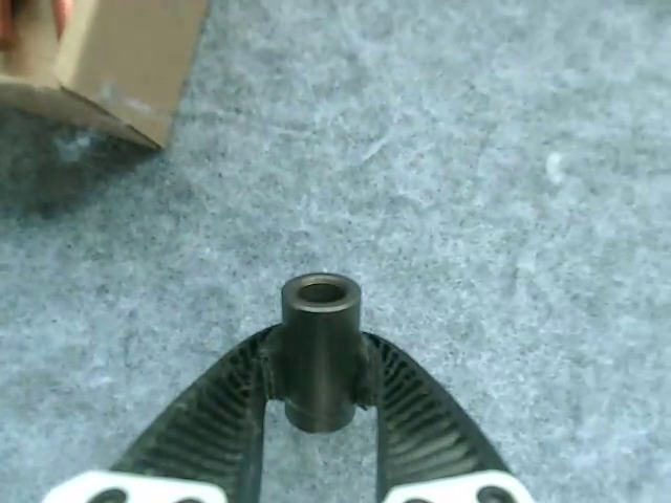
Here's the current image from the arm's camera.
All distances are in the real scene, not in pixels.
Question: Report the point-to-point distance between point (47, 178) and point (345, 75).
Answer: About 9.6 cm apart.

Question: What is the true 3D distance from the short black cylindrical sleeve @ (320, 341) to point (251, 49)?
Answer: My estimate is 9.4 cm.

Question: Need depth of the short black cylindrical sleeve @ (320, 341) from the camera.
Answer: Looks like 10.4 cm.

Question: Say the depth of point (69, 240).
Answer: Roughly 14.3 cm.

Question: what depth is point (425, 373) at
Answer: 10.5 cm, roughly.

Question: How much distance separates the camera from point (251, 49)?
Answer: Close to 14.4 cm.

